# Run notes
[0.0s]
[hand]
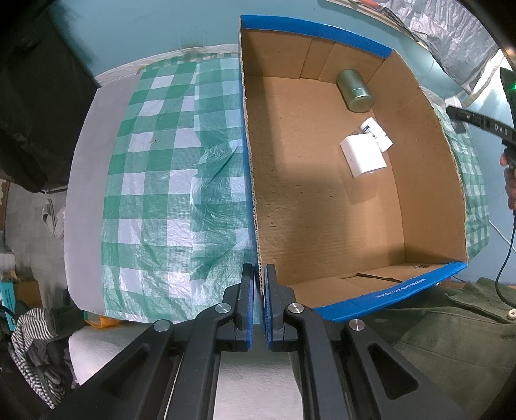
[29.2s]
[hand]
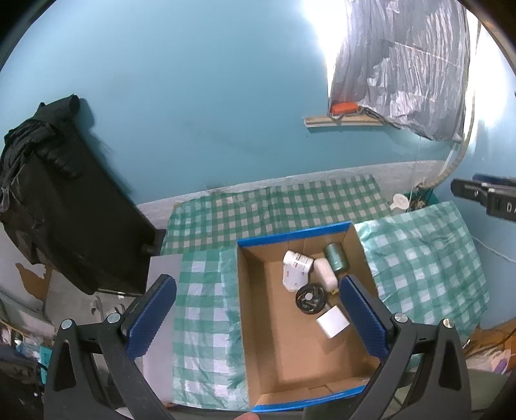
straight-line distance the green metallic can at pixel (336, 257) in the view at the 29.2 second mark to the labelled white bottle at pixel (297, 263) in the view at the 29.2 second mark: 8 centimetres
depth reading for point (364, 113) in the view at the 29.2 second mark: 70 centimetres
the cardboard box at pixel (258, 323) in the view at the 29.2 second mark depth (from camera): 37 centimetres
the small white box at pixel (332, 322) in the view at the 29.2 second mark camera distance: 32 centimetres
